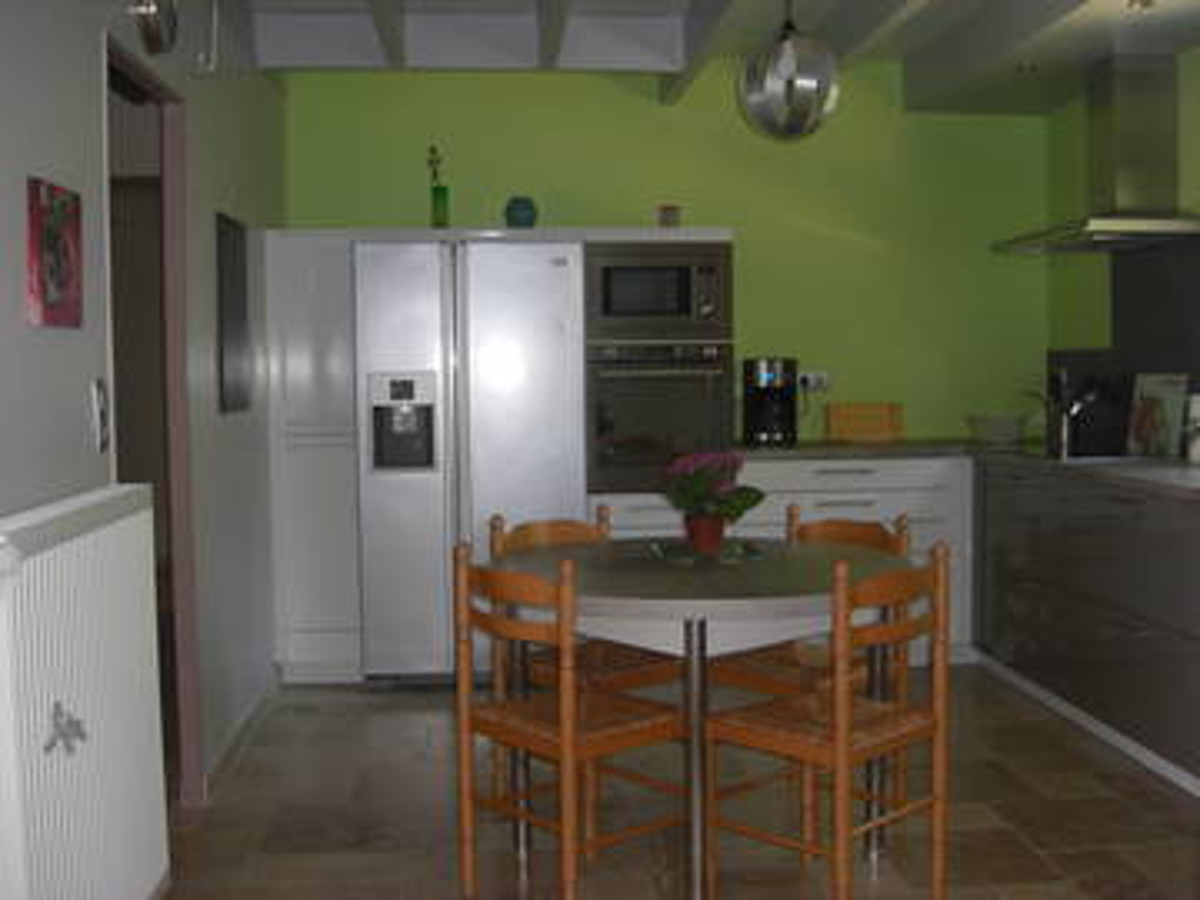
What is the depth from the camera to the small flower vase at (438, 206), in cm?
536.8
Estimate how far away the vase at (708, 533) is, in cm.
354.2
